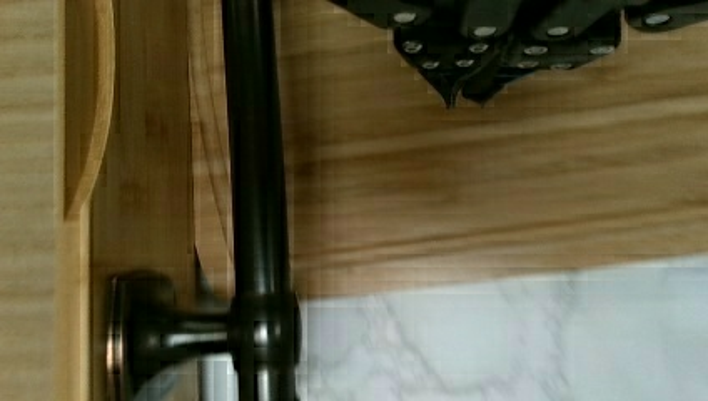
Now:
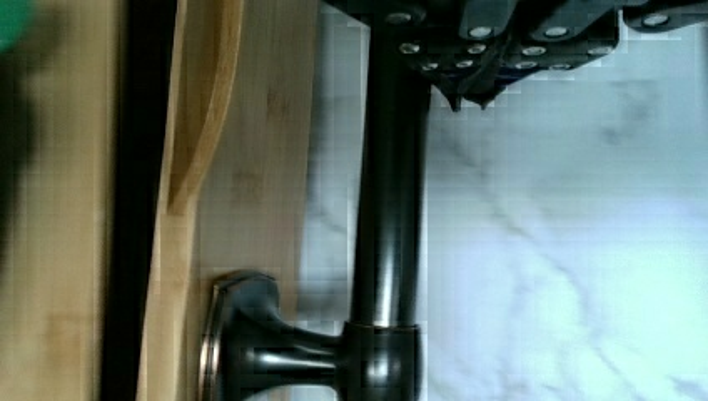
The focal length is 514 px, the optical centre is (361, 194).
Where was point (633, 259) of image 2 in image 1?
hidden
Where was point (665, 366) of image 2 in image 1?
hidden
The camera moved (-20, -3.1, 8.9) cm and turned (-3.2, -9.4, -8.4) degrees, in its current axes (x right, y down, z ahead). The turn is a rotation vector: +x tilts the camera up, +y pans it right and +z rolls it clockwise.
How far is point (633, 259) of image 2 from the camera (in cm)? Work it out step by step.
Same point in image 1: hidden, so can't triangulate
Estimated depth: about 22.2 cm
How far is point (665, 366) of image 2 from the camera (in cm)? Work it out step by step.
Same point in image 1: hidden, so can't triangulate
Estimated depth: about 21.6 cm
